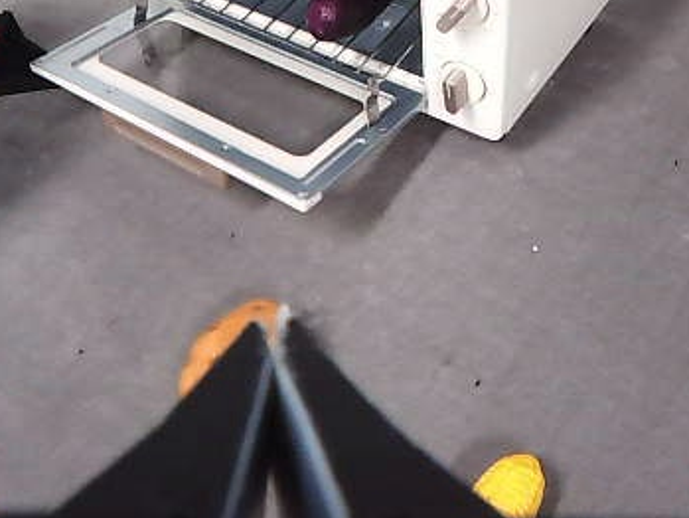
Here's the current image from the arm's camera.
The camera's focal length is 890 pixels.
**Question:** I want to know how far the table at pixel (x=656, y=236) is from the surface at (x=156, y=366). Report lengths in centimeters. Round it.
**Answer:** 36 centimeters

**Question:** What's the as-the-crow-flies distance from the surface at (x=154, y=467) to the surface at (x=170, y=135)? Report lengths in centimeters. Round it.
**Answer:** 59 centimeters

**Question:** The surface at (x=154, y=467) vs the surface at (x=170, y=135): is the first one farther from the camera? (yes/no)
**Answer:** No

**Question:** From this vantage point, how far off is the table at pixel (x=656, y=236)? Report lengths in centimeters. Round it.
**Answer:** 65 centimeters

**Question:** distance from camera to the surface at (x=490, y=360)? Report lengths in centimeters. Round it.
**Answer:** 61 centimeters

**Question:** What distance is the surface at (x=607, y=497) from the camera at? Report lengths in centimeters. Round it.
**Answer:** 55 centimeters

